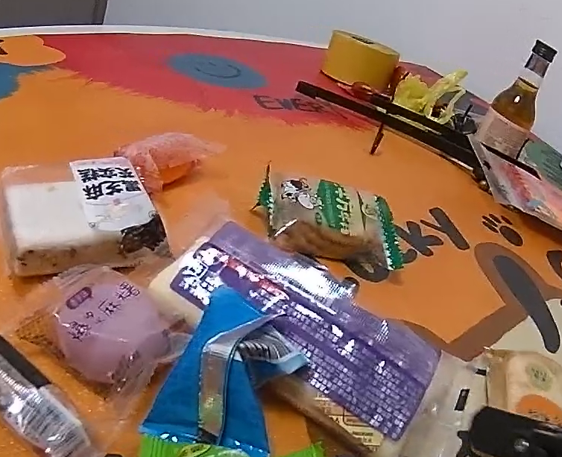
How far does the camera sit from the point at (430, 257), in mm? 338
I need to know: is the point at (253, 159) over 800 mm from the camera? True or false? False.
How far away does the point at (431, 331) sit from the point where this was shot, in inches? 10.8
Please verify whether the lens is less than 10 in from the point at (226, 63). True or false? False.
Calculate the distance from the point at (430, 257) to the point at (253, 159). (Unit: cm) 12.9
